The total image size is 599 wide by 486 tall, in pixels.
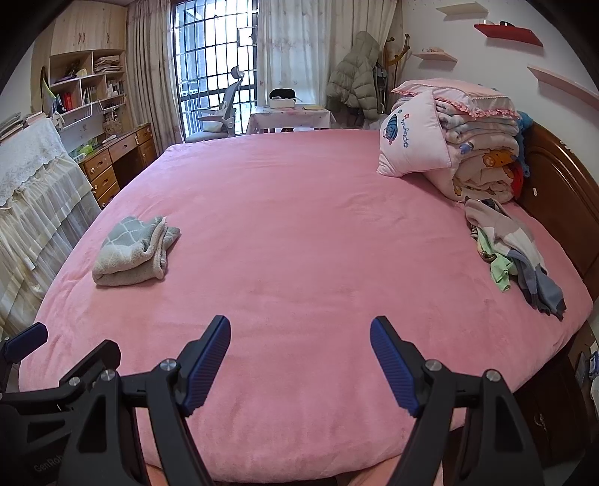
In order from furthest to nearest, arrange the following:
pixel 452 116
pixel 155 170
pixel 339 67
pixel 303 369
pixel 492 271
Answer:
pixel 339 67
pixel 155 170
pixel 452 116
pixel 492 271
pixel 303 369

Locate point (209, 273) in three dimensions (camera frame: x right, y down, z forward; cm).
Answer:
(-20.3, 3.5, 48.7)

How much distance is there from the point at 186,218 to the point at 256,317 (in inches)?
17.20

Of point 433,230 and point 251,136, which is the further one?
point 251,136

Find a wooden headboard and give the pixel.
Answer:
(562, 187)

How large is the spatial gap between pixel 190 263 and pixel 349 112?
2179 mm

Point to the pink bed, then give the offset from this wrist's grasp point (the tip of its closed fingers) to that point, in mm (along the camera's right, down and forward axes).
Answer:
[300, 232], offset (-2, -105, 479)

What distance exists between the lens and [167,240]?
1.787 feet

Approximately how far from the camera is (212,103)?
198.0cm

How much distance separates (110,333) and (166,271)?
0.21m

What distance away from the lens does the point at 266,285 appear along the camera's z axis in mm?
471

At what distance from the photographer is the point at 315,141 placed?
4.054 feet

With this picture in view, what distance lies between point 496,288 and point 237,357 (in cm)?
65.1

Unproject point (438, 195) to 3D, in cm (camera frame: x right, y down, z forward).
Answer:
(58.0, -26.4, 81.4)

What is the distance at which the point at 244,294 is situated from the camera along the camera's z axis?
0.45m

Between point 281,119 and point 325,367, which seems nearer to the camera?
point 325,367

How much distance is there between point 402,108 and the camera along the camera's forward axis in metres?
0.77

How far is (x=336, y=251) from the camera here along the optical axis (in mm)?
557

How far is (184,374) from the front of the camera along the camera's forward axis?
0.07 metres
